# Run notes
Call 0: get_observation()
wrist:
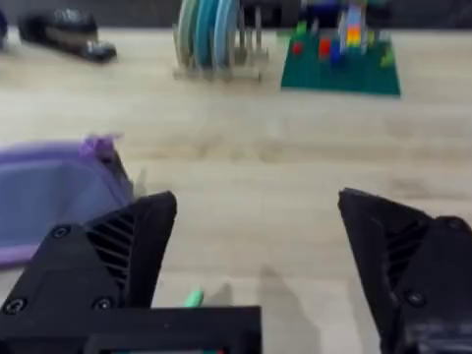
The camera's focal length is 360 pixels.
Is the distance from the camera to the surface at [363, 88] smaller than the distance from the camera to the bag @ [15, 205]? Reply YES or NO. NO
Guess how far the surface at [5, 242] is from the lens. The surface at [5, 242] sits about 305 mm away.
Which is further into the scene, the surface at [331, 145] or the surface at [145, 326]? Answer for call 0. The surface at [331, 145] is the farther one.
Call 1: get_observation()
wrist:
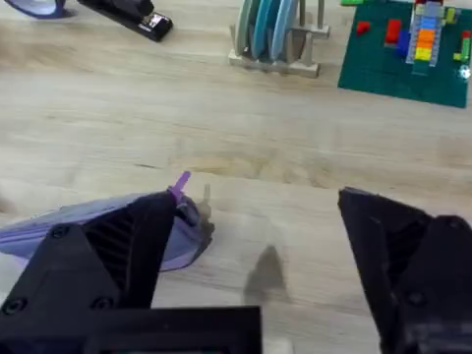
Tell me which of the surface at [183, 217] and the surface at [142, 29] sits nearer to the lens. The surface at [183, 217] is the nearer one.
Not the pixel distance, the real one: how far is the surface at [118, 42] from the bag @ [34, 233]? approx 334 mm
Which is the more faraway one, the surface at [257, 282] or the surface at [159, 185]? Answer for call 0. The surface at [159, 185] sits farther back.
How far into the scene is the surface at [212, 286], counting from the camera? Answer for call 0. 306 mm from the camera.
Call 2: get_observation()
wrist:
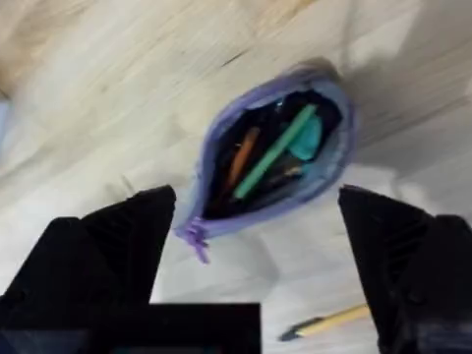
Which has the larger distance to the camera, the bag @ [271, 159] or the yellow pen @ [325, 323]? The yellow pen lies farther out.
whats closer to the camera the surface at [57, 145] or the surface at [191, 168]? Pretty sure it's the surface at [191, 168].
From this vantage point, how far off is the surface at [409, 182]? I'd estimate 326 mm.
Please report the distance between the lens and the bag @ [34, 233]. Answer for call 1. Depth: 371 mm.
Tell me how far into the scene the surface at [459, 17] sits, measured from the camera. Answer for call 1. 482 mm from the camera.
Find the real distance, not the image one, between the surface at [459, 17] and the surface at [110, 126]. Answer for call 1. About 512 mm apart.
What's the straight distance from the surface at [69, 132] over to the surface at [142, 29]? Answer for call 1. That's roughly 190 mm.
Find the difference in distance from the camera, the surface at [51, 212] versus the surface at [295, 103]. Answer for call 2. The surface at [51, 212] sits 244 mm further back.
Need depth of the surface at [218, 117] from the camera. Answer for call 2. Around 274 mm.
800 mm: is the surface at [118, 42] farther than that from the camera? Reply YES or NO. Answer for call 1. NO
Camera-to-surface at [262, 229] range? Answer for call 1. Estimated at 428 mm.
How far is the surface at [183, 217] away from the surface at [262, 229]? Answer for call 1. approx 98 mm
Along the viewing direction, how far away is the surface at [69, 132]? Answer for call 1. It's about 523 mm away.
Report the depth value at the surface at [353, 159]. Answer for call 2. 341 mm from the camera.
